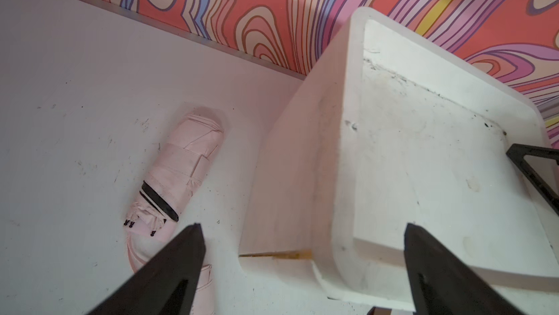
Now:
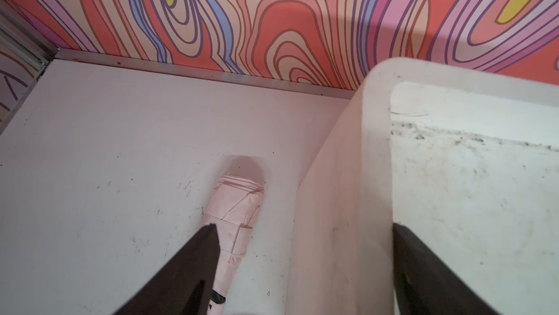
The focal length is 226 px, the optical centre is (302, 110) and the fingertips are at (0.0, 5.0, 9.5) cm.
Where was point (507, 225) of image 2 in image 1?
[413, 120]
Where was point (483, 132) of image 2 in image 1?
[407, 76]
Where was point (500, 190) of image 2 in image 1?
[412, 104]
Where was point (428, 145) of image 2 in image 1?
[377, 73]
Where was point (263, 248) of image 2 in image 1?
[217, 185]
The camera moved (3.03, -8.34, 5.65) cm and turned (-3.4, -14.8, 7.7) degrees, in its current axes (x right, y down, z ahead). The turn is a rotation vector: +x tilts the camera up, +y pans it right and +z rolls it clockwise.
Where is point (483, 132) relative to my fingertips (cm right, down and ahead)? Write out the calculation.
Match in image 1: (407, 76)
Lens distortion: small
Corrected for the turn = (407, 76) rotated by (3.4, 14.8, -7.7) degrees = (484, 34)
Parallax in y = 34 - 132 = -98 px
Pixels from centre = 34 - 110 = -76 px
Depth = (focal length × move down - pixels from centre × move ahead) / parallax = (226 × (-8.34) - (-76) × 5.65) / (-98) = (-1884.84 - (-429.4)) / (-98) = -1455.44 / (-98) = 14.9 cm
Right of the camera = (x - centre x) × depth / focal length = (483 - 302) × 14.9 / 226 = 11.9 cm
Down from the camera = (y - centre y) × depth / focal length = (132 - 110) × 14.9 / 226 = 1.5 cm
Offset = (right, down, depth) - fingertips = (11.9, 1.5, 14.9) - (0.0, 5.0, 9.5) = (11.9, -3.5, 5.4) cm
Would the fingertips close on that exact spot? no
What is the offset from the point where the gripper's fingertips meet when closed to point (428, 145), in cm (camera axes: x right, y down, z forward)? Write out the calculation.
Match in image 1: (377, 73)
Lens distortion: small
Corrected for the turn = (377, 73) rotated by (3.4, 14.8, -7.7) degrees = (443, 38)
Parallax in y = 38 - 145 = -107 px
Pixels from centre = 38 - 110 = -72 px
Depth = (focal length × move down - pixels from centre × move ahead) / parallax = (226 × (-8.34) - (-72) × 5.65) / (-107) = (-1884.84 - (-406.8)) / (-107) = -1478.04 / (-107) = 13.8 cm
Right of the camera = (x - centre x) × depth / focal length = (428 - 302) × 13.8 / 226 = 7.7 cm
Down from the camera = (y - centre y) × depth / focal length = (145 - 110) × 13.8 / 226 = 2.1 cm
Offset = (right, down, depth) - fingertips = (7.7, 2.1, 13.8) - (0.0, 5.0, 9.5) = (7.7, -2.9, 4.3) cm
Would the fingertips close on that exact spot? no
